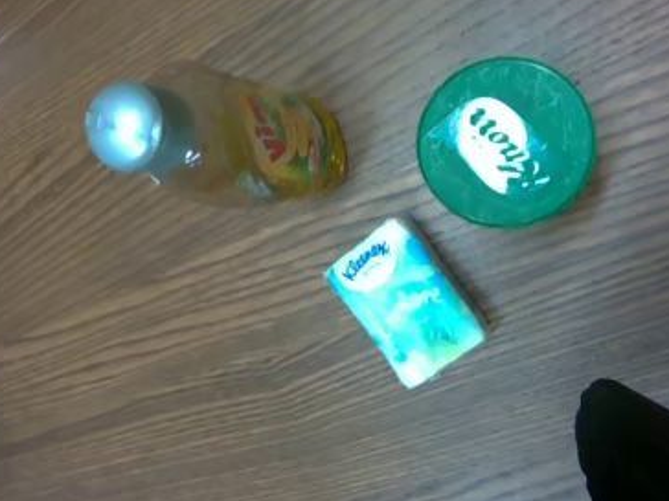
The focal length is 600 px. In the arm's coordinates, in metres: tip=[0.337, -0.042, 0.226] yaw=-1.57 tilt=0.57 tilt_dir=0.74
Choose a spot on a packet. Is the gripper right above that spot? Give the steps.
Packet: at (390, 281)
Where the gripper would land: (474, 252)
Gap right in the image ≈ -0.037 m
Gap up in the image ≈ -0.014 m
Image right, in the arm's axes = (cos(yaw), sin(yaw)) = (cos(-1.57), sin(-1.57)) = (0.001, -1.000)
Image up, in the arm's axes = (-sin(yaw), cos(yaw)) = (1.000, 0.001)
Move = gap right · image right + gap up · image up = -0.037 · (0.001, -1.000) + (-0.014) · (1.000, 0.001) = (-0.014, 0.037) m
Goal = tip + move = (0.337, -0.042) + (-0.014, 0.037) = (0.323, -0.005) m
Distance to move = √((-0.014)² + 0.037²) = 0.040 m
Lined up (within 0.02 m)? 0.040 ≥ 0.02, so no
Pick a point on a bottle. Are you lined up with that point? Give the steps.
Bottle: at (234, 140)
Where the gripper would land: (474, 252)
Gap right in the image ≈ -0.076 m
Gap up in the image ≈ 0.051 m
Image right, in the arm's axes = (cos(yaw), sin(yaw)) = (cos(-1.57), sin(-1.57)) = (0.001, -1.000)
Image up, in the arm's axes = (-sin(yaw), cos(yaw)) = (1.000, 0.001)
Move = gap right · image right + gap up · image up = -0.076 · (0.001, -1.000) + 0.051 · (1.000, 0.001) = (0.051, 0.076) m
Goal = tip + move = (0.337, -0.042) + (0.051, 0.076) = (0.388, 0.034) m
Distance to move = √(0.051² + 0.076²) = 0.092 m
Lined up (within 0.02 m)? 0.092 ≥ 0.02, so no
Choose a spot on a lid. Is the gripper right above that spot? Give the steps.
Lid: at (508, 131)
Where the gripper would land: (474, 252)
Gap right in the image ≈ 0.021 m
Gap up in the image ≈ 0.055 m
Image right, in the arm's axes = (cos(yaw), sin(yaw)) = (cos(-1.57), sin(-1.57)) = (0.001, -1.000)
Image up, in the arm's axes = (-sin(yaw), cos(yaw)) = (1.000, 0.001)
Move = gap right · image right + gap up · image up = 0.021 · (0.001, -1.000) + 0.055 · (1.000, 0.001) = (0.055, -0.021) m
Goal = tip + move = (0.337, -0.042) + (0.055, -0.021) = (0.392, -0.063) m
Distance to move = √(0.055² + (-0.021)²) = 0.059 m
Lined up (within 0.02 m)? 0.059 ≥ 0.02, so no
